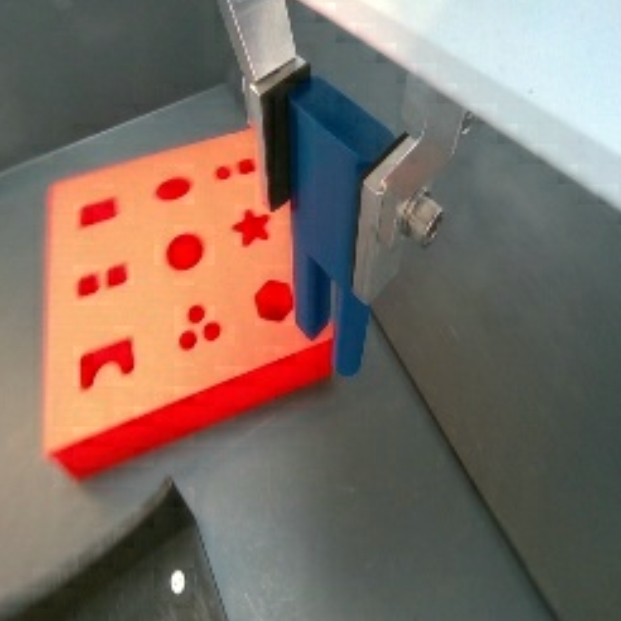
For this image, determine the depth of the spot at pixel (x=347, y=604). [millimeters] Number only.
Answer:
289
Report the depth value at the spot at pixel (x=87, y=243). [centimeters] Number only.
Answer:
36.8
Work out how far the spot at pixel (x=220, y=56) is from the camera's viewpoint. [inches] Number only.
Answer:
21.8
